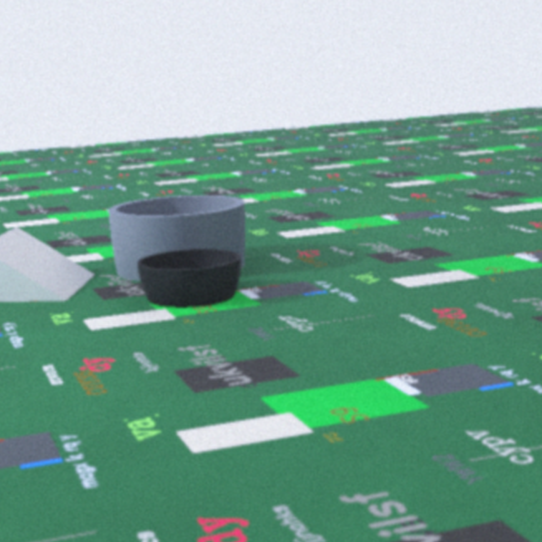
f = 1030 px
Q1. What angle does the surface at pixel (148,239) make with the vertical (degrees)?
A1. 2°

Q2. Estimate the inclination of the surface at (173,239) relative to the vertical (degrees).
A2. 2°

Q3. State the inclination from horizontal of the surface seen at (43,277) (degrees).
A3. 33°

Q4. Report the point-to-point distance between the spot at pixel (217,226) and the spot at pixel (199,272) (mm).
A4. 67 millimetres

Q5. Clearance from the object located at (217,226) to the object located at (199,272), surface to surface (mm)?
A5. 9 millimetres

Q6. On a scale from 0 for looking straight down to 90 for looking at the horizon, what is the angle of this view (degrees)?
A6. 78°

